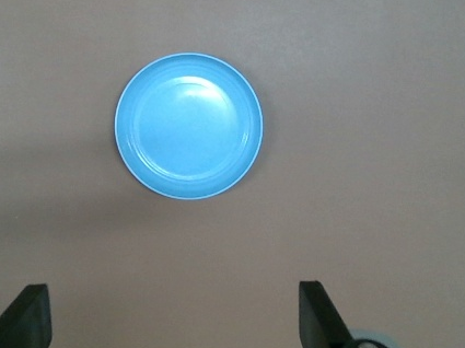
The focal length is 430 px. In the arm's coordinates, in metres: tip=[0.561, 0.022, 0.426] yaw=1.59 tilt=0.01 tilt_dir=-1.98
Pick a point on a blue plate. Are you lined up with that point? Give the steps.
Blue plate: at (187, 126)
Going straight down, the gripper lands at: (196, 143)
Offset right in the image ≈ -0.012 m
Offset up in the image ≈ 0.024 m
Image right, in the arm's axes = (cos(yaw), sin(yaw)) = (cos(1.59), sin(1.59)) = (-0.019, 1.000)
Image up, in the arm's axes = (-sin(yaw), cos(yaw)) = (-1.000, -0.019)
Move = offset right * image right + offset up * image up = -0.012 * (-0.019, 1.000) + 0.024 * (-1.000, -0.019) = (-0.024, -0.012) m
Target = tip + move = (0.561, 0.022) + (-0.024, -0.012) = (0.537, 0.010) m
Distance to move = sqrt((-0.024)^2 + (-0.012)^2) = 0.027 m
Lined up (within 0.02 m)? 0.027 >= 0.02, so no
